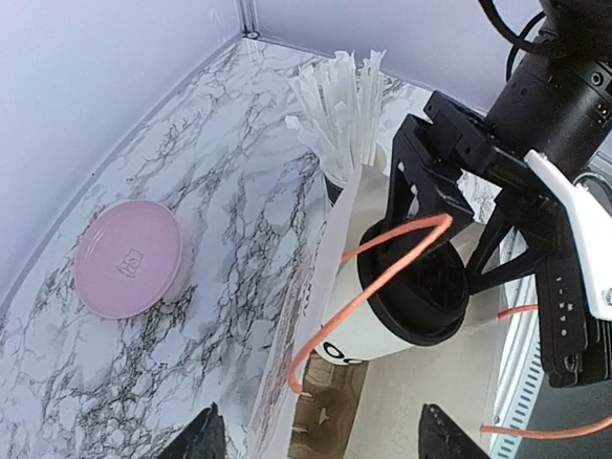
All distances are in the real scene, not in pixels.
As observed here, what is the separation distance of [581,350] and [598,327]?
0.010m

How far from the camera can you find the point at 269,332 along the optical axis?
455 millimetres

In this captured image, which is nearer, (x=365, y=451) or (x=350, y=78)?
(x=365, y=451)

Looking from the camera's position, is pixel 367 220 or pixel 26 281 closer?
pixel 367 220

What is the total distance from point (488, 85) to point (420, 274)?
25.23 inches

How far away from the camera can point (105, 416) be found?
40.2cm

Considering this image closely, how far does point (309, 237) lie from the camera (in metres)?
0.517

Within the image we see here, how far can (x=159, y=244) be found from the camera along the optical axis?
0.519 m

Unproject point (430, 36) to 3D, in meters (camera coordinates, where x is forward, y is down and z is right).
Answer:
(0.635, -0.407, 0.256)

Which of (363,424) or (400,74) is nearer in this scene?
(363,424)

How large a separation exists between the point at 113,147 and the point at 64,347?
1.313 ft

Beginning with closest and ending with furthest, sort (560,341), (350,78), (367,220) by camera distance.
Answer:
(560,341)
(367,220)
(350,78)

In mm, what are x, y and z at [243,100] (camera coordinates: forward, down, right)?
(670, -258, -125)

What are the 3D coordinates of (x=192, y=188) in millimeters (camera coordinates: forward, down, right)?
(574, -70, -191)

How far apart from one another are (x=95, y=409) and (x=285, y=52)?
0.786 m

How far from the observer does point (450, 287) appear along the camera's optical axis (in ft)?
0.694

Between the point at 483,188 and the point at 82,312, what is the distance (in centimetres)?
68.9

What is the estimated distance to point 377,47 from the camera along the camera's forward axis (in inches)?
28.80

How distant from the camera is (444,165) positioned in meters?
0.150

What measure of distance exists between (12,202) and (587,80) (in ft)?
2.406

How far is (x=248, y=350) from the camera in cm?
44.4

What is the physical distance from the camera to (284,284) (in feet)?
1.592

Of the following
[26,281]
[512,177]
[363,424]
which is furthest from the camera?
[26,281]
